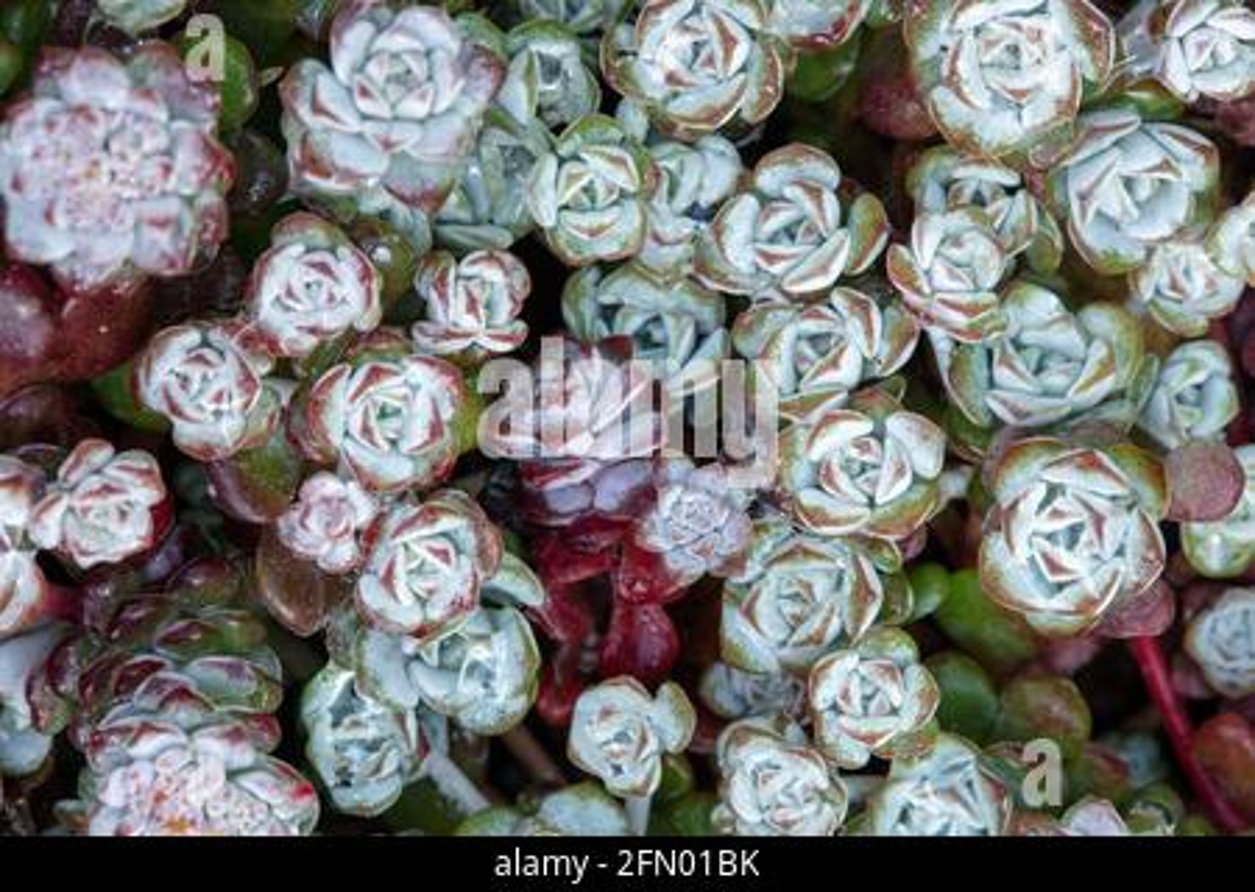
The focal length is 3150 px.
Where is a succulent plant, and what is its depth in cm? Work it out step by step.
Location: (1050, 363)
Edge pixels: (944, 374), (1147, 358)
Size in the image = √((1147 − 944)² + (374 − 358)²) = 204 px
Real size ≈ 2.2 cm
Distance from the camera = focal length × real size / size in the image = 3150 × 2.2 / 204 = 34.0 cm
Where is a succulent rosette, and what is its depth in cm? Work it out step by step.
Location: (191, 781)
Edge pixels: (90, 767), (316, 795)
Size in the image = √((316 − 90)² + (795 − 767)²) = 228 px
Real size ≈ 2.4 cm
Distance from the camera = focal length × real size / size in the image = 3150 × 2.4 / 228 = 33.2 cm
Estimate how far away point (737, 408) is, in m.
0.345
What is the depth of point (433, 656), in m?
0.343
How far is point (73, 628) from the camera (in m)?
0.346
